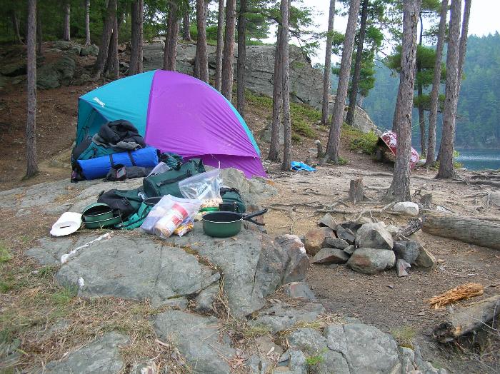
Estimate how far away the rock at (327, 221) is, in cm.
551.2
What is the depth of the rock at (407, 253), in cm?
462.9
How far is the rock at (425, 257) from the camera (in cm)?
458.6
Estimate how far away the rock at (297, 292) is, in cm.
372.3
